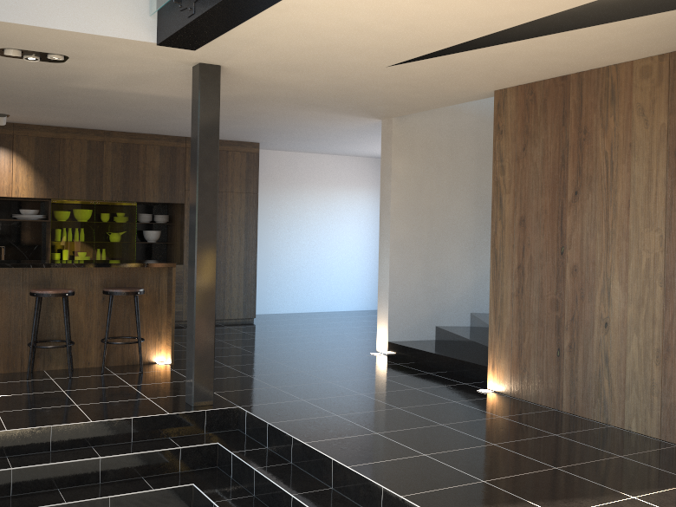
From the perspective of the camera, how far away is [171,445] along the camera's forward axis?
18.4 feet

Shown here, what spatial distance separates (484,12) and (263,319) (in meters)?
8.11

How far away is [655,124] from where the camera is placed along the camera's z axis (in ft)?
17.7

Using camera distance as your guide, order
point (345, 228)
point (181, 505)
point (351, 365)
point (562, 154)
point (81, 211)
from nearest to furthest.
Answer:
point (181, 505)
point (562, 154)
point (351, 365)
point (81, 211)
point (345, 228)

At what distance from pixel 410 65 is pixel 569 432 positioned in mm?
2968

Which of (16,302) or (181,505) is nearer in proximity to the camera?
(181,505)

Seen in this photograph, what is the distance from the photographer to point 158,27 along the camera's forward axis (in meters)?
5.33

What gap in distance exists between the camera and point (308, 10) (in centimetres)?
448

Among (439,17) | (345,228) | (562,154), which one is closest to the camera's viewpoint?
(439,17)

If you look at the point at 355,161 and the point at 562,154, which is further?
the point at 355,161

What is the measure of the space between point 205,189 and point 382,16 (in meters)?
2.17

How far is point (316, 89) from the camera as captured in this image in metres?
7.02

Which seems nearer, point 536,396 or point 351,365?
point 536,396

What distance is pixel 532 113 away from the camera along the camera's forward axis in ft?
21.2

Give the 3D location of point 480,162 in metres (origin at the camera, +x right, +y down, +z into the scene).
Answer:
(1.66, -1.06, 8.95)

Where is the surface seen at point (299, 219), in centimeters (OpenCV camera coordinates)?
(-65, -57, 1289)

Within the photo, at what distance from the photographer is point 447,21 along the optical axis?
464 cm

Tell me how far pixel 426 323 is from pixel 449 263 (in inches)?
29.6

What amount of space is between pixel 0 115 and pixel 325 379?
16.9 ft

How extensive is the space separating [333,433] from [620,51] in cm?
332

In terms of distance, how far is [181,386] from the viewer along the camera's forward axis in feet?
22.3

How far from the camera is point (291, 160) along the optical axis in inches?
503

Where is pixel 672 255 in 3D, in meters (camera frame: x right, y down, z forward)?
(2.30, 0.01, 5.29)
